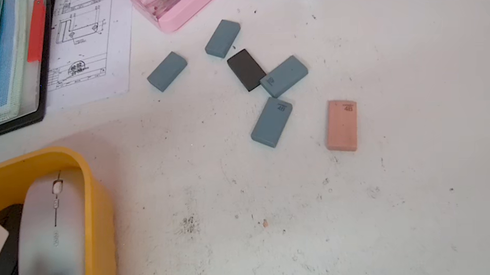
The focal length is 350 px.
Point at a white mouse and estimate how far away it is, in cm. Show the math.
Location: (50, 240)
Opposite edges: (19, 237), (84, 237)
Span in the image = 84 - 19 = 65 px
True span ~ 5.5 cm
Depth = focal length * true span / span in the image = 350 * 5.5 / 65 = 29.6 cm
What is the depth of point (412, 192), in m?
0.300
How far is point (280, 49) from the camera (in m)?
0.407
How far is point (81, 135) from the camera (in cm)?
41.2
